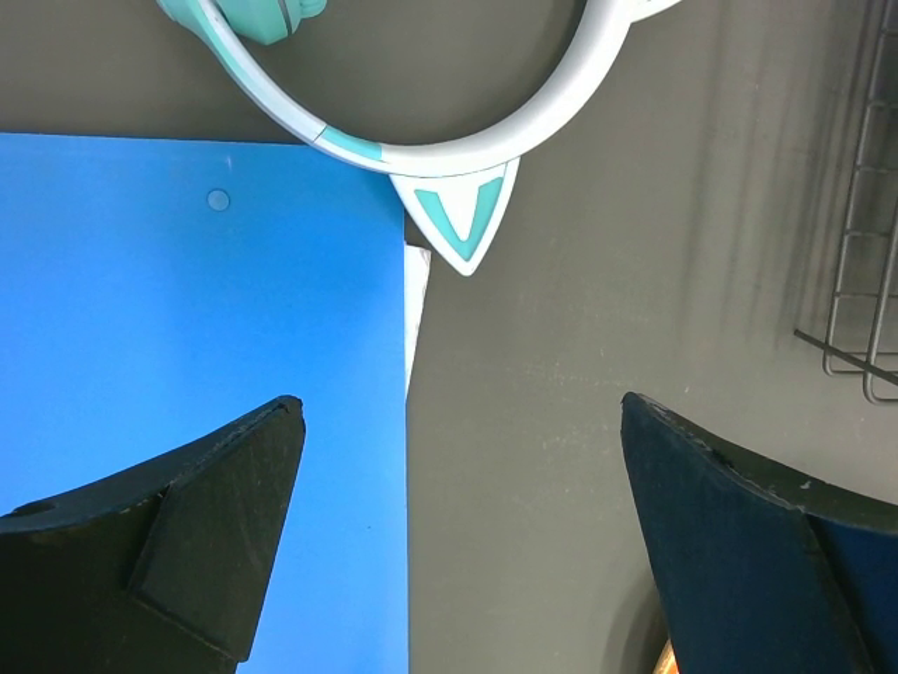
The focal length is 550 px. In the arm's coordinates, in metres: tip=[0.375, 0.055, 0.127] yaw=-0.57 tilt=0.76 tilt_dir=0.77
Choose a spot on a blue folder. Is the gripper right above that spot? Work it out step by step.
Blue folder: at (188, 284)
Going straight down, the gripper lands at: (413, 349)
Gap right in the picture ≈ -0.092 m
Gap up in the picture ≈ 0.032 m
Picture right, in the arm's axes = (cos(yaw), sin(yaw)) = (cos(-0.57), sin(-0.57)) = (0.842, -0.540)
Picture up, in the arm's axes = (-sin(yaw), cos(yaw)) = (0.540, 0.842)
Move = gap right × picture right + gap up × picture up = -0.092 × (0.842, -0.540) + 0.032 × (0.540, 0.842) = (-0.060, 0.077) m
Goal = tip + move = (0.375, 0.055) + (-0.060, 0.077) = (0.315, 0.132) m
Length of the move = √((-0.060)² + 0.077²) = 0.098 m
Lined up (within 0.02 m)? 0.098 ≥ 0.02, so no
